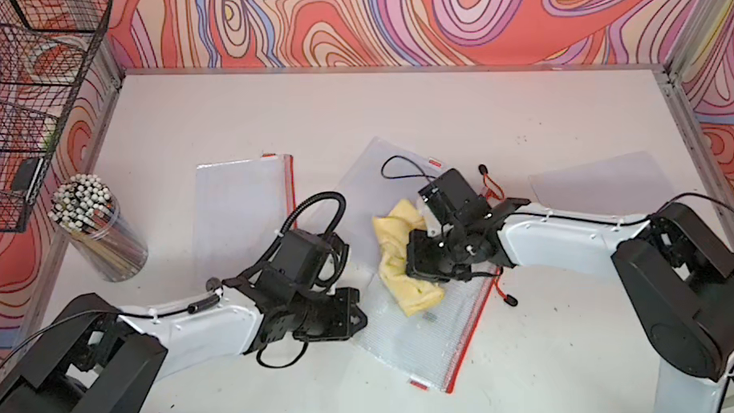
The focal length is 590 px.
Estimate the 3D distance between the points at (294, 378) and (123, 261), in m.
0.319
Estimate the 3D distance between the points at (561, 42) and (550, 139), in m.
0.231
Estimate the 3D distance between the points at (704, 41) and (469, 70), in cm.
46.8
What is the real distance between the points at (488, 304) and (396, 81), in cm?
53.6
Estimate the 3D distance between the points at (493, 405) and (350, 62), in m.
0.720
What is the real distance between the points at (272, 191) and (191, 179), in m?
0.156
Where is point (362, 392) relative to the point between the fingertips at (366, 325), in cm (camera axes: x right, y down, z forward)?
-0.5, 8.1, -4.0
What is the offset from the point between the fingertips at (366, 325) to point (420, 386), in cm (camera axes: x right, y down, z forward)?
7.8, 7.1, -4.3
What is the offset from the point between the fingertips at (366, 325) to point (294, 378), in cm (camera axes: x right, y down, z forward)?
-10.3, 6.4, -3.1
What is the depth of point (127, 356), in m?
0.453
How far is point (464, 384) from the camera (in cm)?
84.3
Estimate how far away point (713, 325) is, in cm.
49.5
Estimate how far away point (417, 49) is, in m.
1.242
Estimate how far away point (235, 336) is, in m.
0.612
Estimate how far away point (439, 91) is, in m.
1.263
